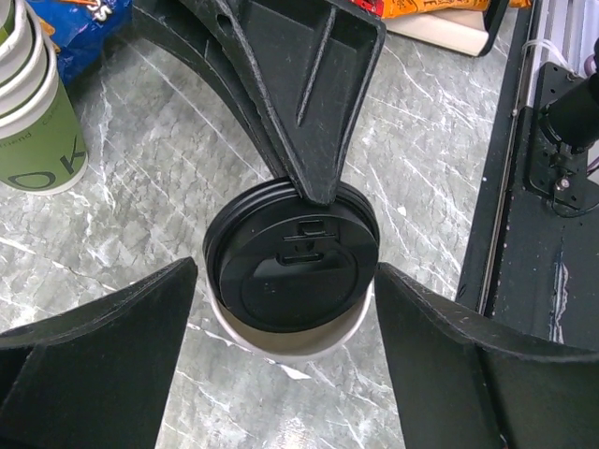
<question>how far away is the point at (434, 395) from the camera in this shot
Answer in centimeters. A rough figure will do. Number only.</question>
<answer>8</answer>
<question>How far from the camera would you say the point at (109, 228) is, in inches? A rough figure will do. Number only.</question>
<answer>11</answer>
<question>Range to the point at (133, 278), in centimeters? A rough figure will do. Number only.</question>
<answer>28</answer>
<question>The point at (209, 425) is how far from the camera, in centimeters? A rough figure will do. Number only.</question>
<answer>26</answer>
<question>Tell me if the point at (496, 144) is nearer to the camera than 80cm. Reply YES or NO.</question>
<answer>YES.</answer>
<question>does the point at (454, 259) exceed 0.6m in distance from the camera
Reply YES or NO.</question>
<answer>NO.</answer>
